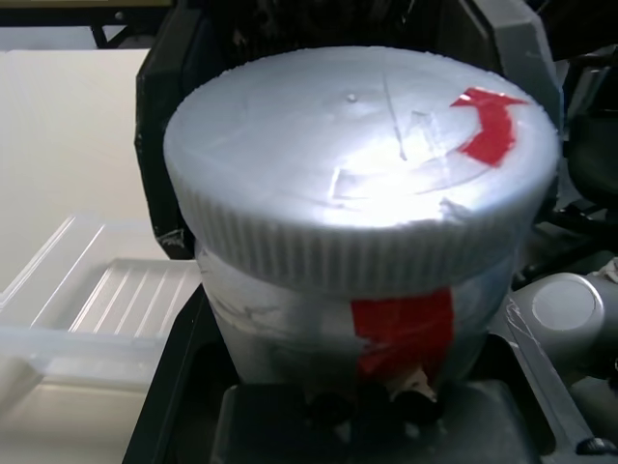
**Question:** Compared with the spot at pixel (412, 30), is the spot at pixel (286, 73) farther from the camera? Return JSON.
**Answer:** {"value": false}

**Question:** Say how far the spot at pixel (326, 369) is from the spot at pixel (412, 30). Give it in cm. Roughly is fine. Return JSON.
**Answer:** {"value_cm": 12}

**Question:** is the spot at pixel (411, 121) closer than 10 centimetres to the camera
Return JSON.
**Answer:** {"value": true}

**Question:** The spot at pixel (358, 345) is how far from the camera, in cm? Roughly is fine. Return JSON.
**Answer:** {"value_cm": 6}

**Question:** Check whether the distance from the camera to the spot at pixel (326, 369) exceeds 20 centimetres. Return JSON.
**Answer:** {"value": false}

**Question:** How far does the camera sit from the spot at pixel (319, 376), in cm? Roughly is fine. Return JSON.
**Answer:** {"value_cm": 6}

